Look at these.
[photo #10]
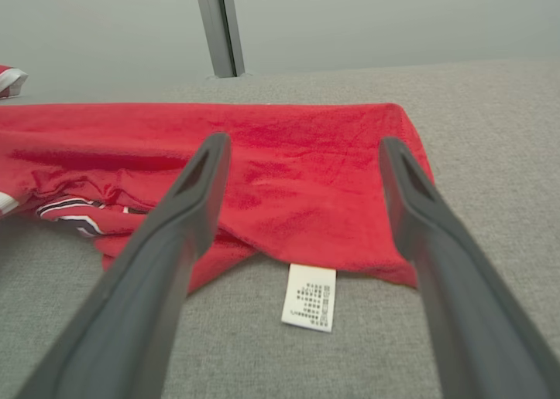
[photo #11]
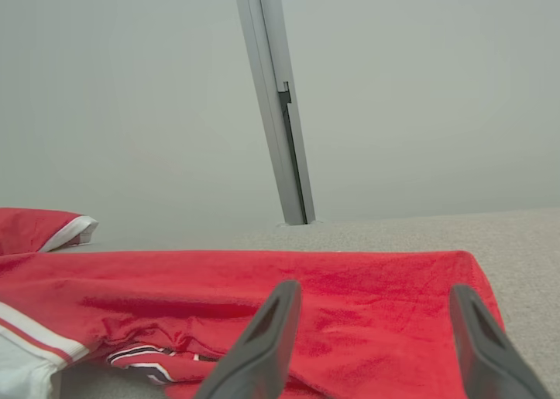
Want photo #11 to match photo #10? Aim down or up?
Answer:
down
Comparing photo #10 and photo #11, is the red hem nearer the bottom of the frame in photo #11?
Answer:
yes
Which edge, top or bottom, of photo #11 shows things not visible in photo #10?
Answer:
top
